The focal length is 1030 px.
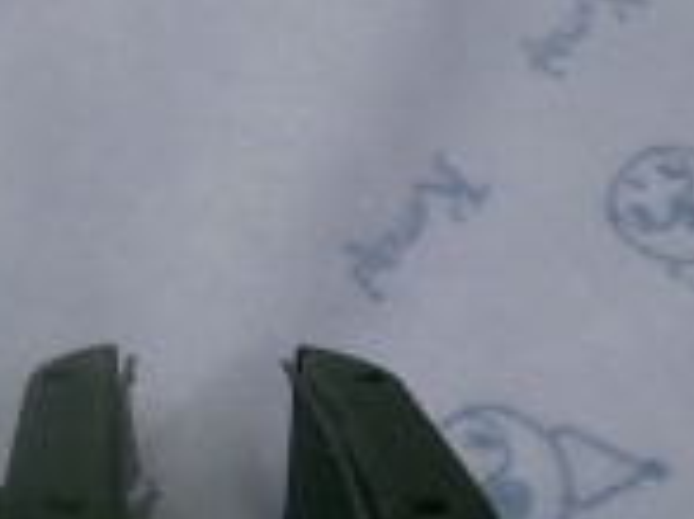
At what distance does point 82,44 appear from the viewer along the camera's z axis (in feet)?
0.503

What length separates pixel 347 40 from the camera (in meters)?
0.170

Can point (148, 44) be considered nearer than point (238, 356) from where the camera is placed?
No

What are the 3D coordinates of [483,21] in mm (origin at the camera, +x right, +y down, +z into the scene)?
(21, -39, 183)

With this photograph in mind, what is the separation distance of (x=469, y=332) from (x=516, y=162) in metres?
0.038

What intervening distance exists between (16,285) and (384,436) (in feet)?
0.167

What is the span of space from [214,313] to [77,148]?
0.034 meters

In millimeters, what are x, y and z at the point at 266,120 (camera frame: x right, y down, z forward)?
(-12, -20, 151)

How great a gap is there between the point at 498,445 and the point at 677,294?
0.042 meters

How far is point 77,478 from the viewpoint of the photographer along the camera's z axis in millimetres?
76

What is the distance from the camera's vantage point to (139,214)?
13.0 centimetres

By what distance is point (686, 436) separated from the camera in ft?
0.431

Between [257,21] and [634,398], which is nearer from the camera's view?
[634,398]

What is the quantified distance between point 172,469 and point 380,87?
0.259 feet

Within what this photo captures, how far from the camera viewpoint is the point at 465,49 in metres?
0.178

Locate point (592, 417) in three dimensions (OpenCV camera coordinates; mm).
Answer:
(28, 19, 129)

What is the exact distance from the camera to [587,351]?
0.449ft

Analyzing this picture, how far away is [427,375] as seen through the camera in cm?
12.6

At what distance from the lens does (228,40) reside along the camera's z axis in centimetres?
16.4

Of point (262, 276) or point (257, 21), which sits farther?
point (257, 21)
